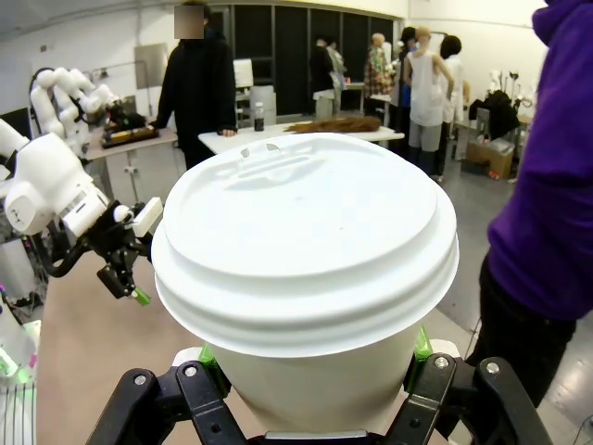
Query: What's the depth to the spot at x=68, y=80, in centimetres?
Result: ~162.5 cm
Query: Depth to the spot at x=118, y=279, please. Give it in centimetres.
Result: ~49.9 cm
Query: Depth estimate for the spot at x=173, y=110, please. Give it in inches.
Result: ~81.4 in
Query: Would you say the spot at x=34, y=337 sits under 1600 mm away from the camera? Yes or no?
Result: yes
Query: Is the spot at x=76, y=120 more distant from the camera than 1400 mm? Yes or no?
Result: yes
